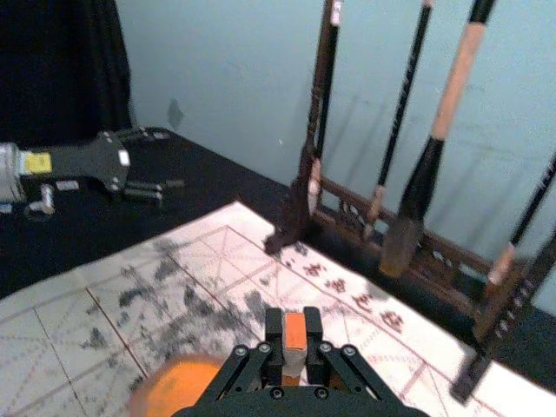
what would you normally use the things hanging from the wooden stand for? painting or calligraphy
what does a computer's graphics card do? it handles the work of drawing images and video for the screen.
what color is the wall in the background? pale blue
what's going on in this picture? a robot gripper is over a stained, grid-marked white sheet, with some brushes hanging from a dark wooden rack and another robot gripper off to the left.
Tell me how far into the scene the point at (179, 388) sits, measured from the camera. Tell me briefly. I'd say 10.5 inches.
